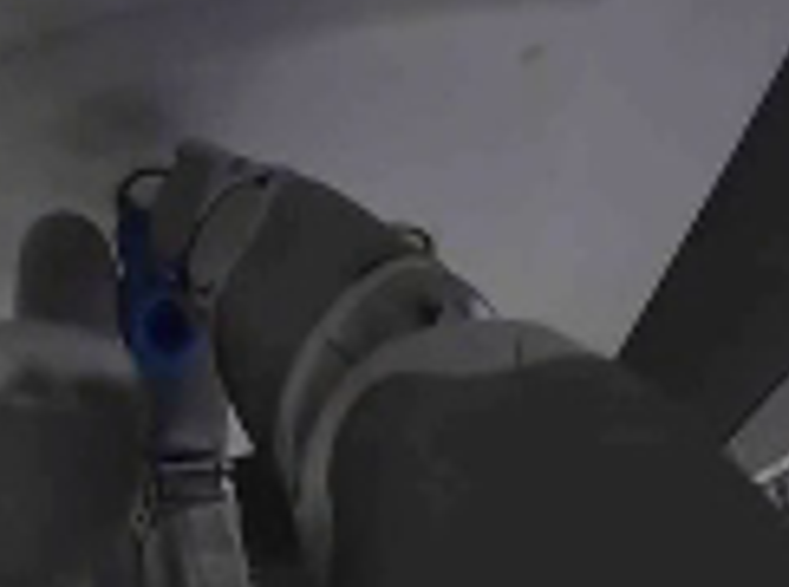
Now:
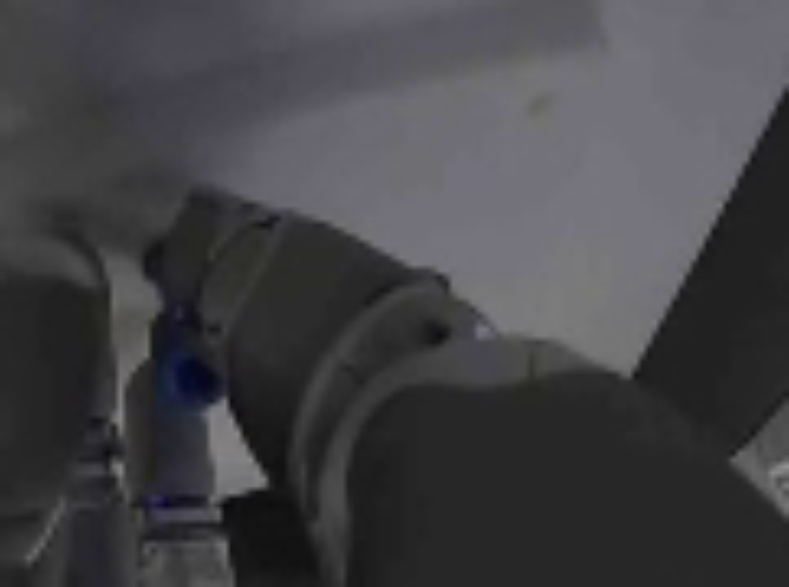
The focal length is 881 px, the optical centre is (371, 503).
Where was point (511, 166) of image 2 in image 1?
[501, 121]
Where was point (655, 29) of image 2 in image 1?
out of view
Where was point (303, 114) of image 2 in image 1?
[290, 46]
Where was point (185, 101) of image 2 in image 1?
[169, 25]
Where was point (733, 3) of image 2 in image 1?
out of view
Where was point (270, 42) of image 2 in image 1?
out of view
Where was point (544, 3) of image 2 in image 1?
out of view
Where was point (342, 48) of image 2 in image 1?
out of view
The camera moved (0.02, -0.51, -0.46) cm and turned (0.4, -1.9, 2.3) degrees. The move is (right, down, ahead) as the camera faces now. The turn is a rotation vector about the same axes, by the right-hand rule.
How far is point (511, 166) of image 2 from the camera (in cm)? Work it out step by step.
In image 1: (501, 121)
Lens distortion: too large to triangulate
Estimated depth ≈ 14.7 cm
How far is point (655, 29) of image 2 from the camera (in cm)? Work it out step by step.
In image 1: out of view, so can't triangulate
Estimated depth ≈ 12.9 cm
